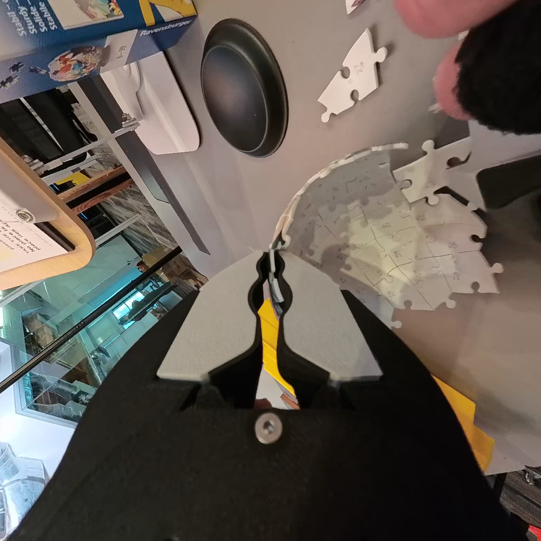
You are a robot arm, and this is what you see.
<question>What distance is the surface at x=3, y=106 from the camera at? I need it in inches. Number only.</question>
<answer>51.7</answer>
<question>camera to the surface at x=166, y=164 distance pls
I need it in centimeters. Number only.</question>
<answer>36.2</answer>
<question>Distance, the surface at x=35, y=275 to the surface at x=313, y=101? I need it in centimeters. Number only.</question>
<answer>35.4</answer>
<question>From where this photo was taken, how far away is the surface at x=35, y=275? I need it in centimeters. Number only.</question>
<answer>27.3</answer>
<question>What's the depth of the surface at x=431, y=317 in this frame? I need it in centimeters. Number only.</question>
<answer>21.6</answer>
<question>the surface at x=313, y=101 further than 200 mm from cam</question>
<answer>No</answer>
